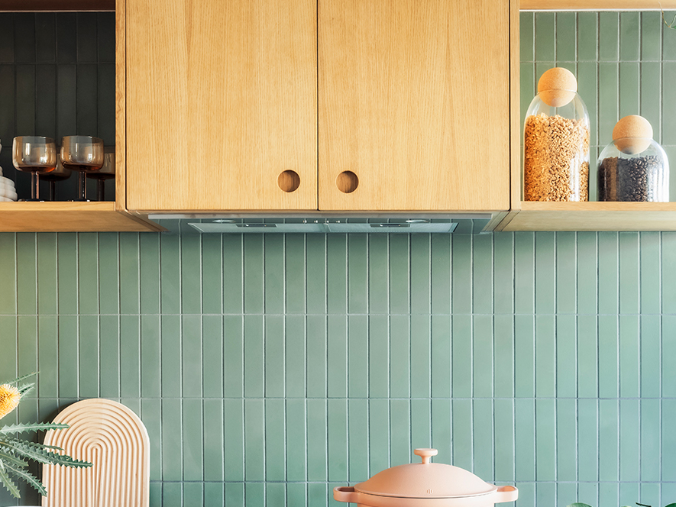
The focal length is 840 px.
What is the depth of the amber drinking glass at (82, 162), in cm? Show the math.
Endpoints: (82, 135), (82, 201)
Real size ~ 14.6 cm
Size in pixels = 201 - 135 = 66 px
Distance = focal length * real size / size in pixels = 840 * 14.6 / 66 = 185.8 cm
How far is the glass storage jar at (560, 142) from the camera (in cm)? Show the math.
Endpoints: (556, 66), (556, 201)
Real size ~ 29.6 cm
Size in pixels = 201 - 66 = 135 px
Distance = focal length * real size / size in pixels = 840 * 29.6 / 135 = 184.2 cm
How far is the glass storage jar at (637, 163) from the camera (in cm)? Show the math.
Endpoints: (633, 114), (633, 201)
Real size ~ 19.4 cm
Size in pixels = 201 - 114 = 87 px
Distance = focal length * real size / size in pixels = 840 * 19.4 / 87 = 187.3 cm
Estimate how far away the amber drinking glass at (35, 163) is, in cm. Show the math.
Endpoints: (34, 135), (34, 200)
Real size ~ 14.6 cm
Size in pixels = 200 - 135 = 65 px
Distance = focal length * real size / size in pixels = 840 * 14.6 / 65 = 188.7 cm
